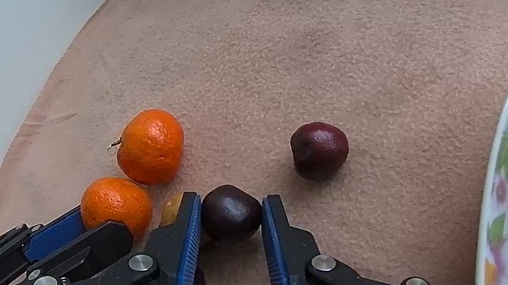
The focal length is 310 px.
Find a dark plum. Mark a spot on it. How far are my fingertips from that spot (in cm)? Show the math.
Where the fingertips would meet: pixel (230, 210), depth: about 12.9 cm
Dark plum: pixel (229, 212), depth: about 12.1 cm
Ahead = object depth - fingertip depth = 12.1 - 12.9 = -0.8 cm
Right of the fingertips: about 0.0 cm
Down from the fingertips: about -0.1 cm
Total distance = sqrt(ahead^2 + right^2 + down^2) = sqrt((-0.8)^2 + 0.0^2 + (-0.1)^2) = 0.8 cm
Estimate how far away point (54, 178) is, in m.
0.227
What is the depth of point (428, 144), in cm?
11.1
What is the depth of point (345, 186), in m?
0.123
